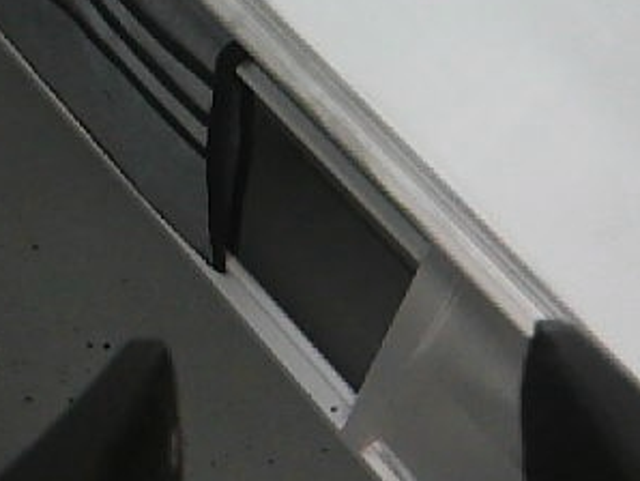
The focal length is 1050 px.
Work out how far the point at (621, 84) is from the camera's viewpoint. A rough figure will do. Answer in a sentence. -> From the viewpoint of this photo, the point at (621, 84) is 32 cm away.
Estimate depth: the point at (97, 327). A rough figure will do. Tell me briefly. -> The depth of the point at (97, 327) is 119 cm.
The point at (54, 144) — depth? A rough figure will do. Tell me briefly. -> The scene depth at the point at (54, 144) is 127 cm.
